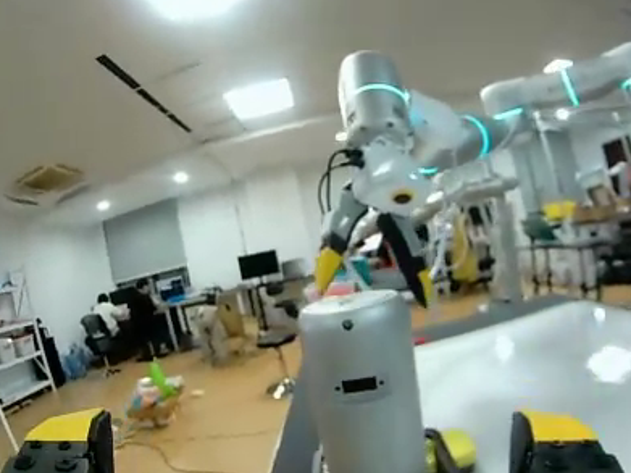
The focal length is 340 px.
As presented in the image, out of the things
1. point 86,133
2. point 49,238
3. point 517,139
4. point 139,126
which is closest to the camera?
point 517,139

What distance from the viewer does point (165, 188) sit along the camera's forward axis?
4.585 m

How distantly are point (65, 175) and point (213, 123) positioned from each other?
1.939 metres

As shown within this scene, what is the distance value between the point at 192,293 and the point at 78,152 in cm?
263.7

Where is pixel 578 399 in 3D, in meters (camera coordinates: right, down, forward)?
(0.302, 0.177, 0.270)

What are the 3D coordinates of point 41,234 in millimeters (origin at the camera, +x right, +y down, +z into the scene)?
(-4035, -135, 3855)

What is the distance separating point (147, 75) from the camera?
224.3 cm

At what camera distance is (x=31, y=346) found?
3.104 m

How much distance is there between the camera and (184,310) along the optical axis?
4841 mm

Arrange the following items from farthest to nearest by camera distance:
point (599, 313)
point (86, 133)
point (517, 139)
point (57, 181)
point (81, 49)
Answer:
1. point (57, 181)
2. point (86, 133)
3. point (81, 49)
4. point (517, 139)
5. point (599, 313)

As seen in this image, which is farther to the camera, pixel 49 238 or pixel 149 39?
pixel 49 238

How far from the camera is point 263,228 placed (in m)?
4.901

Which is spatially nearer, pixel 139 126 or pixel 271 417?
pixel 271 417

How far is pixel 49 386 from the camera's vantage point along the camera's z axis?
322.1cm

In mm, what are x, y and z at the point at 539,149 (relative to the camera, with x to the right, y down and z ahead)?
(3416, -1420, 4322)

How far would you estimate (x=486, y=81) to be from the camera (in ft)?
11.512

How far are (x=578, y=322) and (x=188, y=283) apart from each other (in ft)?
16.313

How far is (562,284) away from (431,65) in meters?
2.800

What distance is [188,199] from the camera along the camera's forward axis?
4.919 m

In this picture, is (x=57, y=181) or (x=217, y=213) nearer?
(x=57, y=181)

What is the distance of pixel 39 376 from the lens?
3.171 meters

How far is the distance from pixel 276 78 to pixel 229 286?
303.7 centimetres

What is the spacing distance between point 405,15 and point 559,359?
8.779ft
